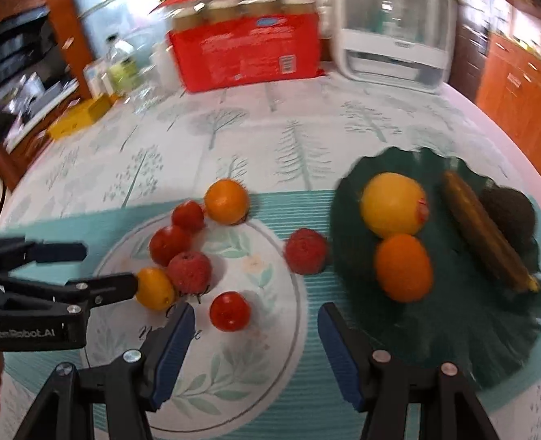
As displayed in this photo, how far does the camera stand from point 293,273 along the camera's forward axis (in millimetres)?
187

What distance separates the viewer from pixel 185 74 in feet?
1.366

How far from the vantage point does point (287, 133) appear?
1.030 feet

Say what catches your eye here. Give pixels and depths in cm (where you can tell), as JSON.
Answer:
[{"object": "small tomato", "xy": [229, 310], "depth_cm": 14.9}, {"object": "yellow citrus", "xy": [393, 205], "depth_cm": 16.3}, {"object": "brown banana", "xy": [486, 230]}, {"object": "white appliance", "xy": [393, 43]}, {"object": "dark green leaf plate", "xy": [466, 327]}, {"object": "red lychee-like fruit", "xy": [305, 251], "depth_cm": 17.1}]

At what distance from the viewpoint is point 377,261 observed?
0.148 m

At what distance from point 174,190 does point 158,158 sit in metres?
0.086

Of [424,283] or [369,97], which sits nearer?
[424,283]

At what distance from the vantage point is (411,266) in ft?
0.442

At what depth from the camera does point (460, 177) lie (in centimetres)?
19.9

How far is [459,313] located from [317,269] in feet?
0.406

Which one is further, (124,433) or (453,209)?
(453,209)

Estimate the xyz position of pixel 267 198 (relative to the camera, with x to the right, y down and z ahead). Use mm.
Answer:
(-3, -20, 239)

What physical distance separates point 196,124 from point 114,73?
36.7 cm

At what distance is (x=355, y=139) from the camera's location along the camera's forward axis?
11.70 inches

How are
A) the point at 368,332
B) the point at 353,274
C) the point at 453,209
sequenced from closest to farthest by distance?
the point at 368,332 < the point at 353,274 < the point at 453,209

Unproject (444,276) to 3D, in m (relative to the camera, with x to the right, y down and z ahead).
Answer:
(0.144, 0.042, 0.163)

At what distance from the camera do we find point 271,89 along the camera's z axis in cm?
42.4

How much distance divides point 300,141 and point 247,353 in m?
0.245
